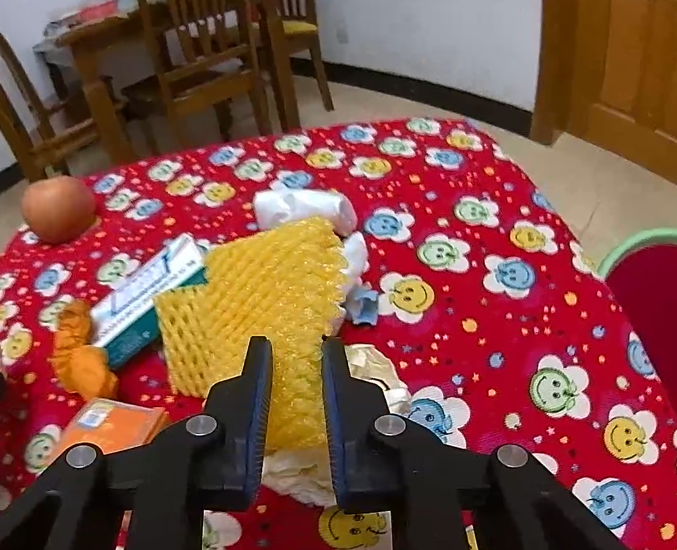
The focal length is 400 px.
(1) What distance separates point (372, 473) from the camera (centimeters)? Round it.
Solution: It's about 7 centimeters away.
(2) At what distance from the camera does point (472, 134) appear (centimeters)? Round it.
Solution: It's roughly 39 centimeters from the lens.
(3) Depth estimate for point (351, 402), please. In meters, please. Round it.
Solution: Roughly 0.09 meters.
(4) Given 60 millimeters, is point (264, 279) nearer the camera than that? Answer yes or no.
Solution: No
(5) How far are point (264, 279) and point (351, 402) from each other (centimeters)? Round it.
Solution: Just about 7 centimeters.
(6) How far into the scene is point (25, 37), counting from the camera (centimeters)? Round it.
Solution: Approximately 135 centimeters.
